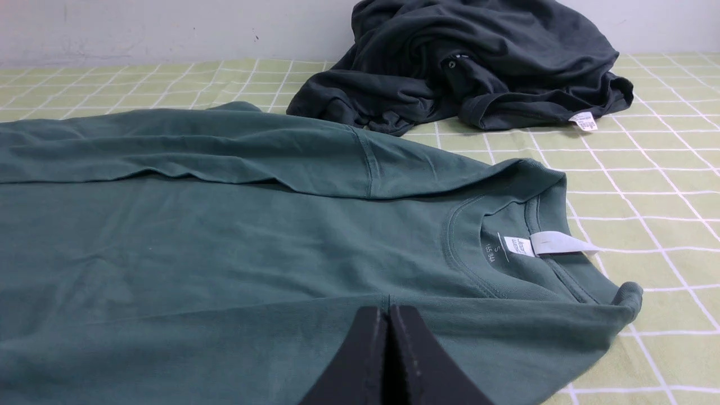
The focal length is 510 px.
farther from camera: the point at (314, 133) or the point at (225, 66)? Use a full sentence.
Measured from the camera, the farther of the point at (314, 133) and the point at (225, 66) is the point at (225, 66).
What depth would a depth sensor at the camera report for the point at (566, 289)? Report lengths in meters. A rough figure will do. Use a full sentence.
The point at (566, 289) is at a depth of 0.33 m.
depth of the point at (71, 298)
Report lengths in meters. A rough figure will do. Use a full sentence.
Looking through the camera, the point at (71, 298) is about 0.33 m away.
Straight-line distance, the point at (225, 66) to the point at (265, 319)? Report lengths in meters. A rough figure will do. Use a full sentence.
The direct distance between the point at (225, 66) and the point at (265, 319) works out to 0.49 m.
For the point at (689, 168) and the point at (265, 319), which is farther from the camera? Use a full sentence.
Seen from the camera, of the point at (689, 168) and the point at (265, 319) the further one is the point at (689, 168).
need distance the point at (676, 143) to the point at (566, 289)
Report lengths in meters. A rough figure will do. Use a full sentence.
The point at (566, 289) lies at a distance from the point at (676, 143) of about 0.26 m.
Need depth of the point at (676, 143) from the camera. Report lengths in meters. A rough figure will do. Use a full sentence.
From the viewpoint of this photo, the point at (676, 143) is 0.49 m away.
